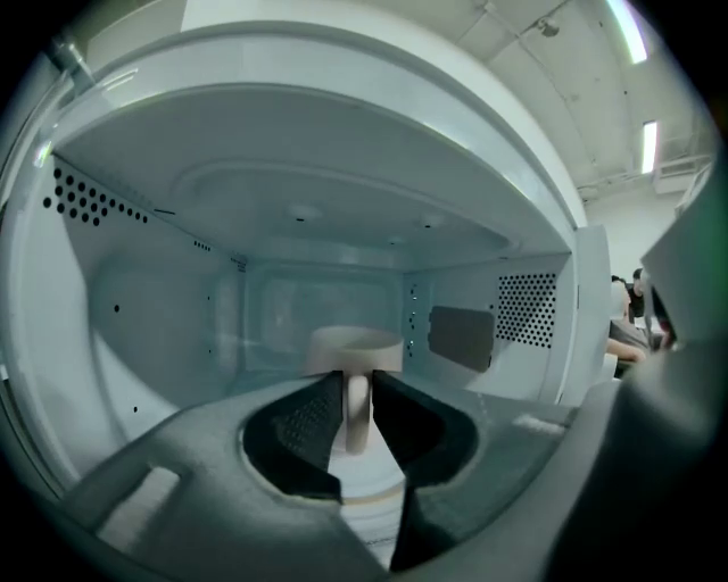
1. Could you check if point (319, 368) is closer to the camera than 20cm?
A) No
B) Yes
B
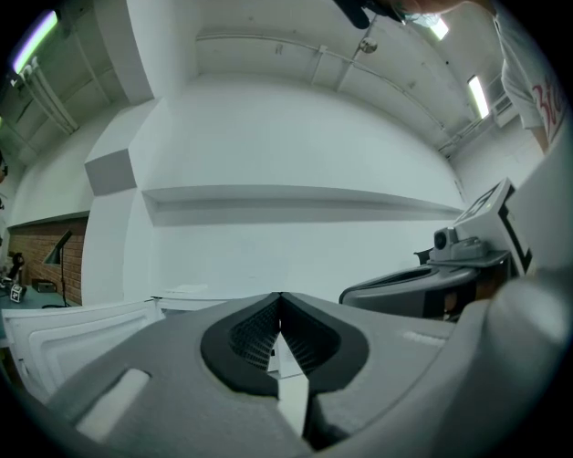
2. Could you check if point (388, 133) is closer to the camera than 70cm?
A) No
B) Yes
A
